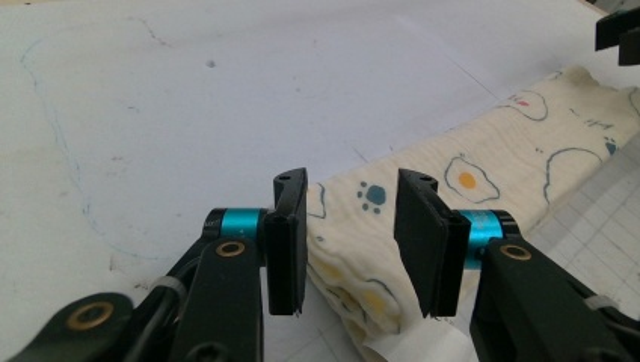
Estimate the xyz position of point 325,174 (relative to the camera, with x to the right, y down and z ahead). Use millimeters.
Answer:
(3, -4, 179)

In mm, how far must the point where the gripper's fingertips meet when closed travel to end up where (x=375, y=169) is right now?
55

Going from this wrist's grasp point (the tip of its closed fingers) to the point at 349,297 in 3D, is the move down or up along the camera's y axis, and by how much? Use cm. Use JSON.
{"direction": "down", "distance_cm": 3.7}

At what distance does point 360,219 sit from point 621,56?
0.803 ft

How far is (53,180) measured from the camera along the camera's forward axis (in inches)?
5.68

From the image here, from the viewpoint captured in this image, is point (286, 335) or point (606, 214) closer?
point (286, 335)

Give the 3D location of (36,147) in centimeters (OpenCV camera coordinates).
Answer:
(-13.2, -1.6, 15.2)

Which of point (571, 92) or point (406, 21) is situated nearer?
point (571, 92)

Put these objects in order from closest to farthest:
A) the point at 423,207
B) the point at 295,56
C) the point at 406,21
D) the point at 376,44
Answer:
the point at 423,207
the point at 295,56
the point at 376,44
the point at 406,21

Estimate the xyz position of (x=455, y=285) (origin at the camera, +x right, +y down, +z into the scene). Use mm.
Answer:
(31, 24, 76)

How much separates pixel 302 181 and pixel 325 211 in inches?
2.08

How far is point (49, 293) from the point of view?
11.9 centimetres

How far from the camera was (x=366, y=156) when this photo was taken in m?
0.19

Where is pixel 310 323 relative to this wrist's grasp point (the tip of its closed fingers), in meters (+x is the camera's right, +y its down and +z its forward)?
(-0.014, 0.050, 0.019)

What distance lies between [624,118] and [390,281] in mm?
240

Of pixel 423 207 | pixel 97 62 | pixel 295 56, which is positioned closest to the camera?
pixel 423 207

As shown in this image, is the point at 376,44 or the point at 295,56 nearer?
the point at 295,56

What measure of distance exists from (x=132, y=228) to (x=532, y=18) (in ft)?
1.50

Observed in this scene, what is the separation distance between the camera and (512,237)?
7.6 cm

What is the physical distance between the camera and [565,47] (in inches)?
13.80

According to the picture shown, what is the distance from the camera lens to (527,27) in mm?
360

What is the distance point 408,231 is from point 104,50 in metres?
0.21

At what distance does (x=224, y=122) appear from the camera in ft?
0.61

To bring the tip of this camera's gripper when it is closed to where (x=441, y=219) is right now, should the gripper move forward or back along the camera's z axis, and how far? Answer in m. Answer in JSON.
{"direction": "back", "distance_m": 0.037}

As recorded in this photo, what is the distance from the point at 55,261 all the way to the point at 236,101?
4.66 inches

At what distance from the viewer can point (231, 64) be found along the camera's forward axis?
0.22 meters

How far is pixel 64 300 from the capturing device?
0.389 feet
